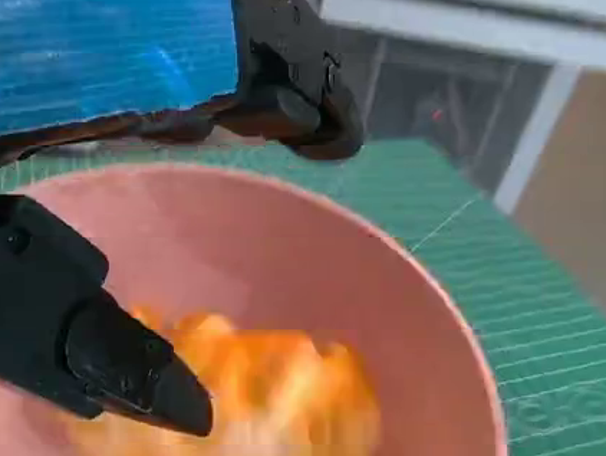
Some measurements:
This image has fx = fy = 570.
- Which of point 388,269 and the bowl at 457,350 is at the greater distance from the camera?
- Point 388,269.
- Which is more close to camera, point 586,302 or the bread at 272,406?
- The bread at 272,406.
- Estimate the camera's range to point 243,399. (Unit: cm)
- 20.1 cm.
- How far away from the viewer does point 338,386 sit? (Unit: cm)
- 22.0 cm.
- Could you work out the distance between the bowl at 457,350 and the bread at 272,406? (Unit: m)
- 0.068 m.
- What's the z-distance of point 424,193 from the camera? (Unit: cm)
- 44.8 cm.
